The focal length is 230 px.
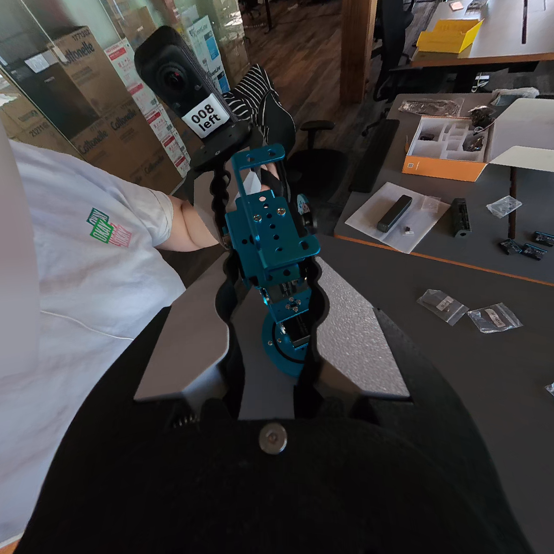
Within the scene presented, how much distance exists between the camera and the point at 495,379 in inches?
12.68

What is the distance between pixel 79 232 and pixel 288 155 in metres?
2.573

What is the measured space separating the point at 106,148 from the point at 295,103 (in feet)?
8.179

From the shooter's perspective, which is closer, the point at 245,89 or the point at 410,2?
the point at 245,89

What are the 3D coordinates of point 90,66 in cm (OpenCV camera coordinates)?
(-141.6, -160.0, 176.4)

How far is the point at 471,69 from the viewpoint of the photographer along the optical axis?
150.2 cm

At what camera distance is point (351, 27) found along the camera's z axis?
94.60 inches

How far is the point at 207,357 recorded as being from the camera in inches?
2.85

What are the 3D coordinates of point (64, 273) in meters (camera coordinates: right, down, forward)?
(-0.246, -0.004, 0.269)

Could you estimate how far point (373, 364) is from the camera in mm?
70

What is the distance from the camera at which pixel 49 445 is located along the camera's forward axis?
24.4 cm

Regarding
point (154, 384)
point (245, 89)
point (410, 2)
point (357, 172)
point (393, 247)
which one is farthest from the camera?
point (410, 2)

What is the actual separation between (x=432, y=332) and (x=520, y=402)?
4.82 inches

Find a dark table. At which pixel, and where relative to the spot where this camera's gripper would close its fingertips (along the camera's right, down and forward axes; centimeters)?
(490, 381), offset (29.8, 15.8, 16.9)

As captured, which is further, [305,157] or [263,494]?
[305,157]

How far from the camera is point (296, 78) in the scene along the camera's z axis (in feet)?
12.131

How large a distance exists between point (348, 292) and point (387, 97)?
271.5cm

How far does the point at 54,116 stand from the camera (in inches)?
65.93
